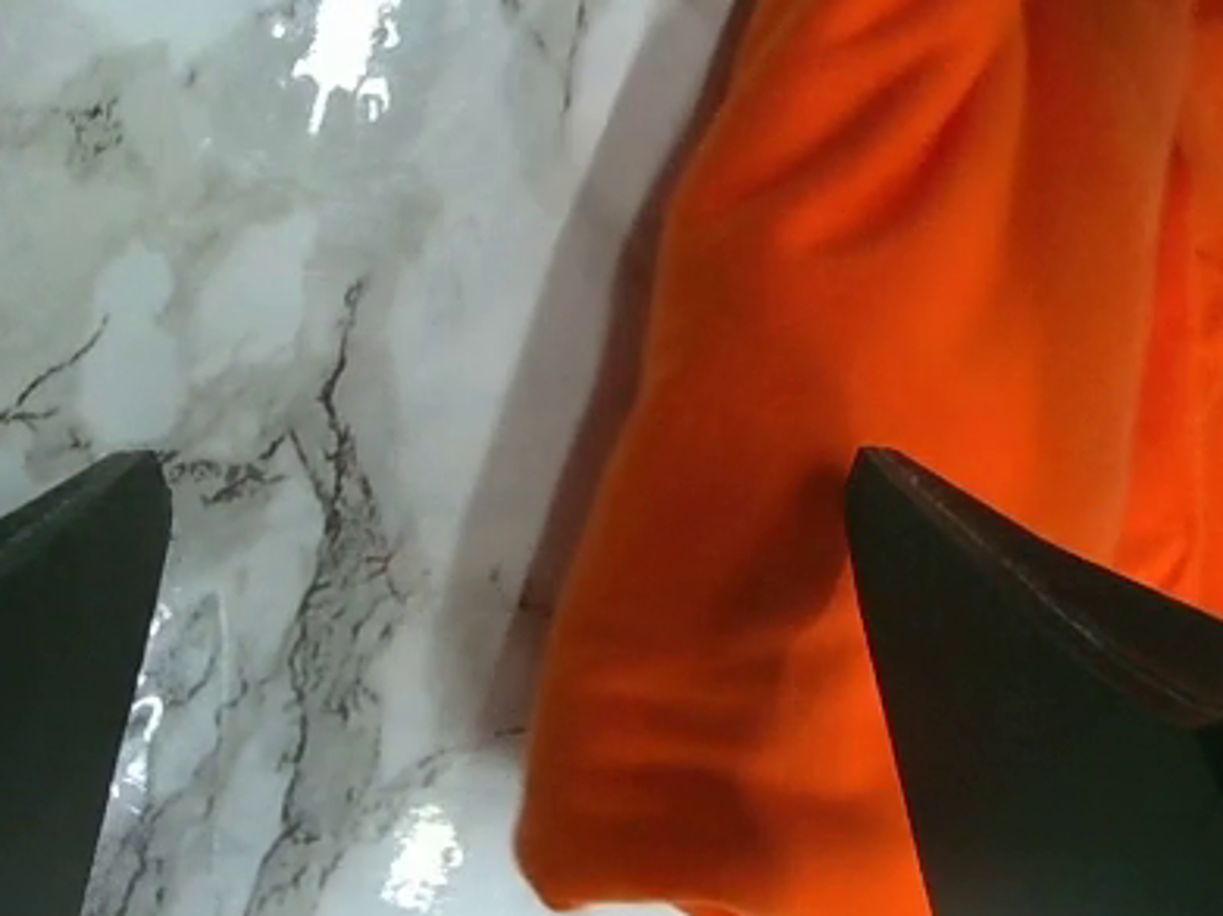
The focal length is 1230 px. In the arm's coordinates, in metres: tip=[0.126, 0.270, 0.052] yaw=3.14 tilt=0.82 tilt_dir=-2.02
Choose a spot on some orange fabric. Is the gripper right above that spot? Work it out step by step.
Orange fabric: at (999, 189)
Going straight down, the gripper lands at: (402, 415)
Offset right in the image ~ 0.075 m
Offset up in the image ~ 0.033 m
Image right, in the arm's axes = (cos(yaw), sin(yaw)) = (cos(3.14), sin(3.14)) = (-1.000, 0.002)
Image up, in the arm's axes = (-sin(yaw), cos(yaw)) = (-0.002, -1.000)
Move = offset right * image right + offset up * image up = 0.075 * (-1.000, 0.002) + 0.033 * (-0.002, -1.000) = (-0.075, -0.033) m
Goal = tip + move = (0.126, 0.270) + (-0.075, -0.033) = (0.051, 0.237) m
Distance to move = sqrt((-0.075)**2 + (-0.033)**2) = 0.082 m
Lined up (within 0.02 m)? 0.082 >= 0.02, so no
